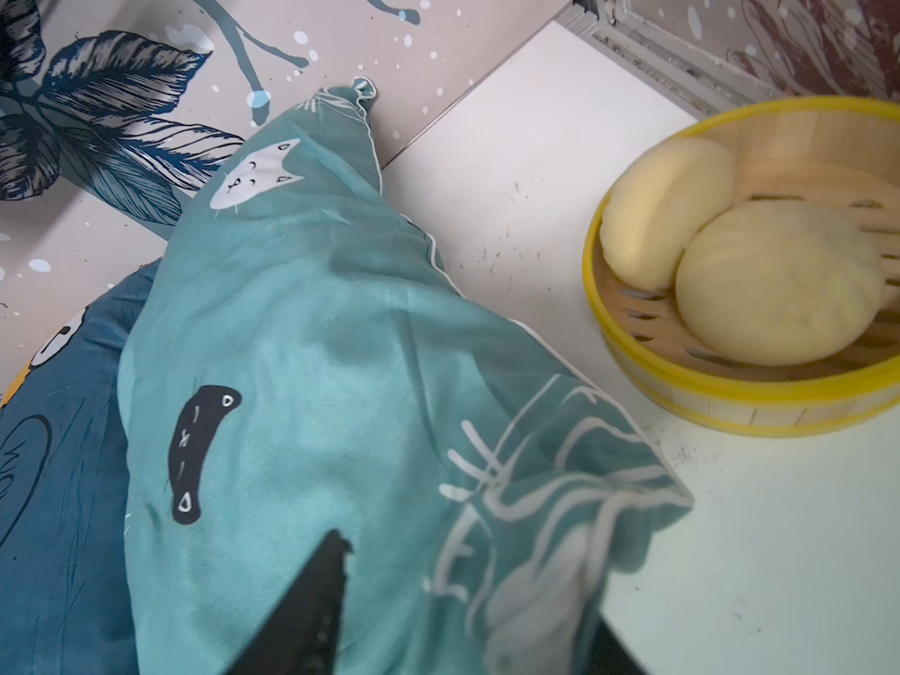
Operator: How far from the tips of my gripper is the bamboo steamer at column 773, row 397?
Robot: 16.4 cm
